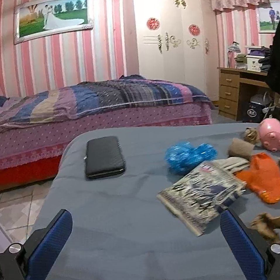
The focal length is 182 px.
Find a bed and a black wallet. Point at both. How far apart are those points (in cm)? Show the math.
Bed: pixel (75, 114), depth ~ 103.1 cm
Black wallet: pixel (104, 161), depth ~ 36.2 cm
Difference across the image ~ 44.9 cm
Depth difference = 103.1 - 36.2 = 66.9 cm
Straight-line distance = sqrt(difference across the image**2 + depth difference**2) = sqrt(44.9**2 + 66.9**2) = 80.6 cm
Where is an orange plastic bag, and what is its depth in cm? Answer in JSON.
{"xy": [264, 176], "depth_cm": 27.7}
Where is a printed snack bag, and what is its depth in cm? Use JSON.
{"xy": [203, 192], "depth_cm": 25.4}
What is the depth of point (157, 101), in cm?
119.4
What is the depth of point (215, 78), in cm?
287.6
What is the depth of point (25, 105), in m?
1.330
